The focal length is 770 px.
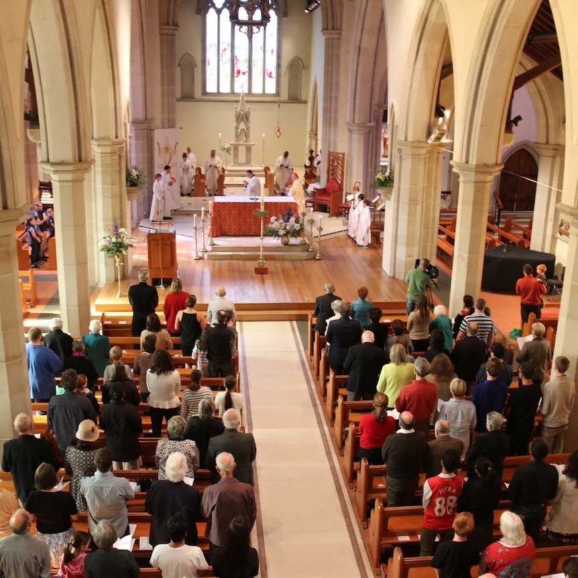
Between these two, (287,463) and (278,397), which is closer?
(287,463)

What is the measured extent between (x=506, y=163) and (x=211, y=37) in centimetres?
1410

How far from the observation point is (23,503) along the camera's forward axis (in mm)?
6531

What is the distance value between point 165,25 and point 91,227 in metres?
11.1

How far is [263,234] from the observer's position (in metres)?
17.4

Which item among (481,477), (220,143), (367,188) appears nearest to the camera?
(481,477)

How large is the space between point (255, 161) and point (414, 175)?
1884cm

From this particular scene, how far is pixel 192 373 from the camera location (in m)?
7.26

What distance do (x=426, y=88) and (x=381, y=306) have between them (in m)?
4.26

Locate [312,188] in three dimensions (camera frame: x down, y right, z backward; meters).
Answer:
(-3.29, 0.78, -24.98)

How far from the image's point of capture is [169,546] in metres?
5.27

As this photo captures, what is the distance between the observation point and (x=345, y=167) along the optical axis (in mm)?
22484

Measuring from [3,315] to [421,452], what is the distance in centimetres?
447

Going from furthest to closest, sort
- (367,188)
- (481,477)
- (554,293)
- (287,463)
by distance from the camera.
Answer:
(367,188)
(554,293)
(287,463)
(481,477)

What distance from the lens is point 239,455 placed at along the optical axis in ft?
21.0

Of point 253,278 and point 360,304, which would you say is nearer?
point 360,304

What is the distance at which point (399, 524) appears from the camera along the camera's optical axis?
6852mm

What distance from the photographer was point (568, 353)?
28.1 feet

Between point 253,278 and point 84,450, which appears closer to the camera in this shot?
point 84,450

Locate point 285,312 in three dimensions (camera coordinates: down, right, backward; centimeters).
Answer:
(44, -6, -1415)

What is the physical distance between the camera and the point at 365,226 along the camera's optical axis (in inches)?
742

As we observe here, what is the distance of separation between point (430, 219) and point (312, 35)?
17.9 meters

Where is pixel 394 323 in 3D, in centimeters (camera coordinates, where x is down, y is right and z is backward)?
(39, 121, -874)
